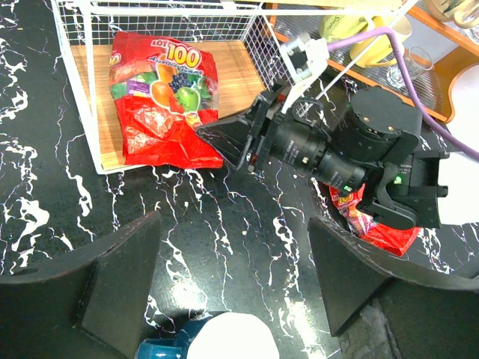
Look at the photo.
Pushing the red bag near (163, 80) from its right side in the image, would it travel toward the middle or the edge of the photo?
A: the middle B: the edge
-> B
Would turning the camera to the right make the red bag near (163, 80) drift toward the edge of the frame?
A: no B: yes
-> B
